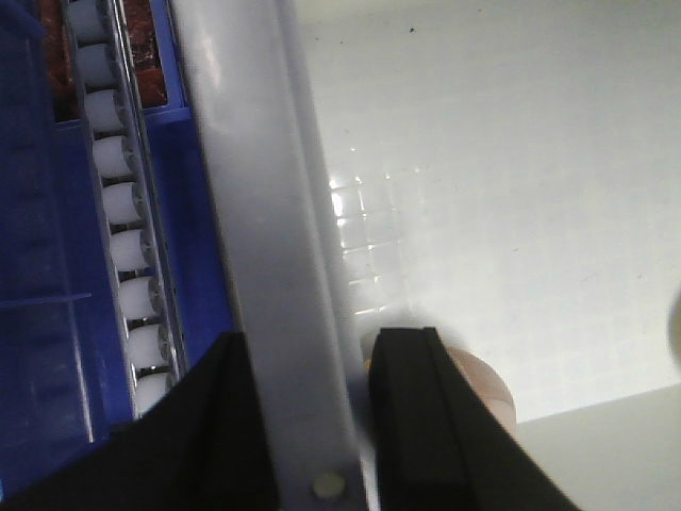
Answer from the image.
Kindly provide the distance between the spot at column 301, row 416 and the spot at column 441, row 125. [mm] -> It's about 263 mm.
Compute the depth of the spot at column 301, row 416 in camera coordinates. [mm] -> 80 mm.
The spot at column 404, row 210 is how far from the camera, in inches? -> Estimated at 12 in.
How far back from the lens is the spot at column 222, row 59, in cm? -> About 8 cm from the camera.
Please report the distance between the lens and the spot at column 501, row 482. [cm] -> 7 cm from the camera.
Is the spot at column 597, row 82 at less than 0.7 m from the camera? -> Yes
